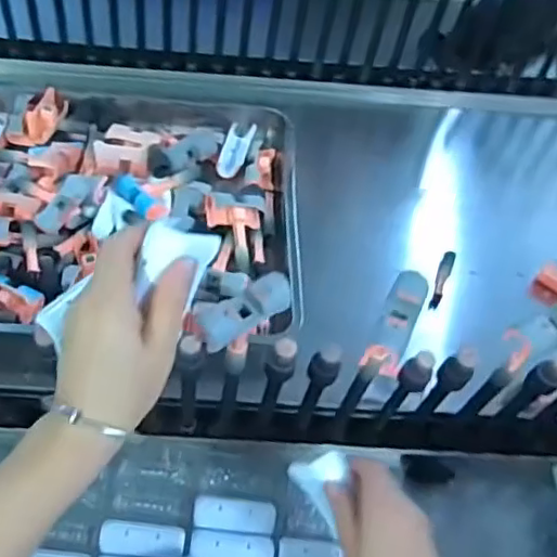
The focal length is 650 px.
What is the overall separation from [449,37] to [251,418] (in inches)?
26.10

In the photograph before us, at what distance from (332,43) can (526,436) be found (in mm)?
625

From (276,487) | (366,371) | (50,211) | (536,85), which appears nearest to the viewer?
(366,371)

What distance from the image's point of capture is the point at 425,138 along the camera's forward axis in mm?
1078

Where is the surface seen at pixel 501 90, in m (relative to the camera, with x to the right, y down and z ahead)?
(0.341, -0.289, 1.075)

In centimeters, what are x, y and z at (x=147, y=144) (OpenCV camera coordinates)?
(-17.6, -17.5, 86.0)

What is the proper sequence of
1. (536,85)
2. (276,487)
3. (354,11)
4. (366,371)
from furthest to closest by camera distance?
(536,85) > (354,11) > (276,487) > (366,371)

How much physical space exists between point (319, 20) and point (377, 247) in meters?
0.385

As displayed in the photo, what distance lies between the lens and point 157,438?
622 mm

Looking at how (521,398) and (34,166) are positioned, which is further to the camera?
(34,166)

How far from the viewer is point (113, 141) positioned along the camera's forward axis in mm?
867

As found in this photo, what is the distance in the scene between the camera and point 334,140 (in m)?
1.115

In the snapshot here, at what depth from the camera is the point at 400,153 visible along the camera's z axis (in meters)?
1.094

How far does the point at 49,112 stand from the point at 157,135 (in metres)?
0.146

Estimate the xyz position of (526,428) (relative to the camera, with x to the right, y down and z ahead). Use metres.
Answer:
(0.237, 0.147, 0.643)

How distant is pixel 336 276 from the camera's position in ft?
3.857

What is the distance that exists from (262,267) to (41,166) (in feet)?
1.013

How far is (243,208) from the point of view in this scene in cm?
80.0

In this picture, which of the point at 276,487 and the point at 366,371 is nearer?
the point at 366,371

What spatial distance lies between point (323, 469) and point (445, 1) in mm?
719

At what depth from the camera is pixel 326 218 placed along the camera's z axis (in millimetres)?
1162

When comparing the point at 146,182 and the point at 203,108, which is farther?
the point at 203,108

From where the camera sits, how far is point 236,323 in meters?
0.457
